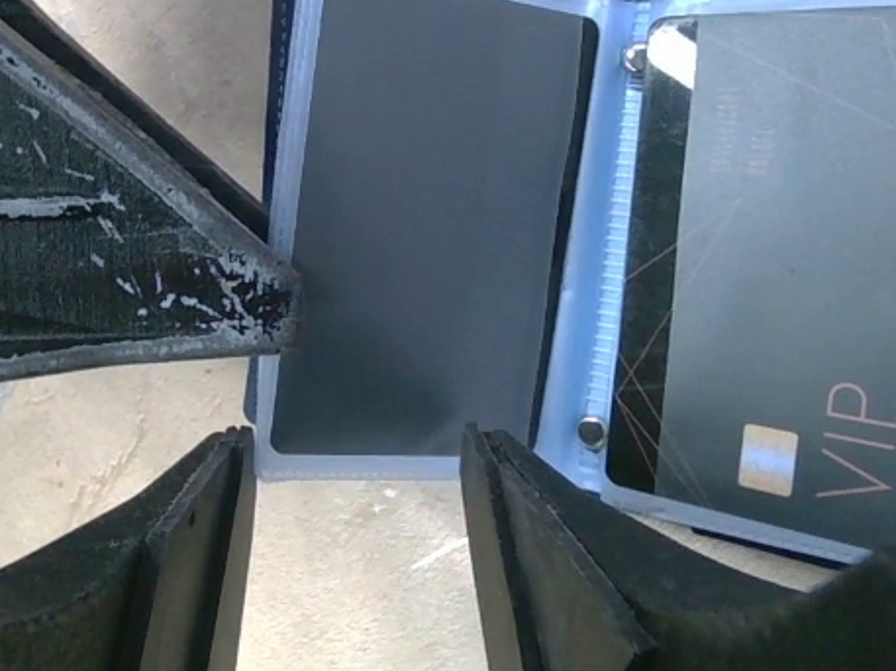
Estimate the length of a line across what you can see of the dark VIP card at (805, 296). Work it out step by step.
True size: about 8.5 cm
Opposite edges: (783, 526), (834, 11)
Size in pixels = sqrt((834 - 783)^2 + (526 - 11)^2) = 518 px
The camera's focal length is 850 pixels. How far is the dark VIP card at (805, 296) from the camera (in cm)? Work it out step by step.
Distance from the camera = focal length * true size / size in pixels = 850 * 8.5 / 518 = 13.9 cm
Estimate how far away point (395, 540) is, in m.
0.196
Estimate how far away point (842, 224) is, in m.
0.135
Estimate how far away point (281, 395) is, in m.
0.151
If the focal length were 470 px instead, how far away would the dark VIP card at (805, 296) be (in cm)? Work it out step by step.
Distance from the camera = focal length * true size / size in pixels = 470 * 8.5 / 518 = 7.7 cm
